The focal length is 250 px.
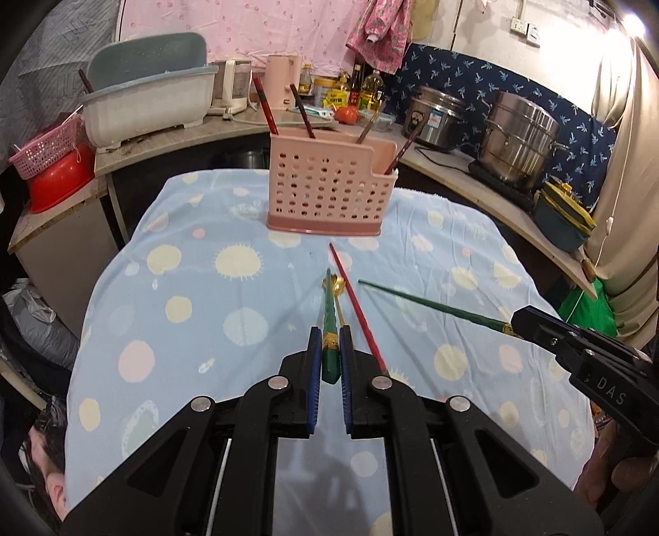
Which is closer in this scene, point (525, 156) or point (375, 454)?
point (375, 454)

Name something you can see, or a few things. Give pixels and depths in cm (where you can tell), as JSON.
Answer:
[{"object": "cloth", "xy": [185, 288], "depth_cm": 27.0}, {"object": "pink holder", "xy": [325, 198], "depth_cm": 35.4}, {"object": "red chopstick", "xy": [356, 305], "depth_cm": 29.8}, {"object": "green chopstick", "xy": [329, 330]}]

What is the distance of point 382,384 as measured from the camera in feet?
0.236

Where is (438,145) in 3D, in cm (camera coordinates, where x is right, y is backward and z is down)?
(46.4, -92.3, -52.4)

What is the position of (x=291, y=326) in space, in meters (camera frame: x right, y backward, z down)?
(-0.041, -0.266, 0.063)

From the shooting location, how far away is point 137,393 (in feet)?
0.545

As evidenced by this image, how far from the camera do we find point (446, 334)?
0.288 metres

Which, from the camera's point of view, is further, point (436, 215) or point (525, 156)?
point (525, 156)

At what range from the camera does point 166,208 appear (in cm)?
36.3

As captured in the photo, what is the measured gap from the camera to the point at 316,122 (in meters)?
0.775

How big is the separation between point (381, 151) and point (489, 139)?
25.44 inches

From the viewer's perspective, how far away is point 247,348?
0.237 meters

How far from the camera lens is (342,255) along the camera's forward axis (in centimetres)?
36.2

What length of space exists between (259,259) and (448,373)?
27.6 centimetres

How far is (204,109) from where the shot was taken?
57.0cm

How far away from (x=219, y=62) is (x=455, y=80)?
3.493 feet

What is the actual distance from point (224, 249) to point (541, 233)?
34.31 inches
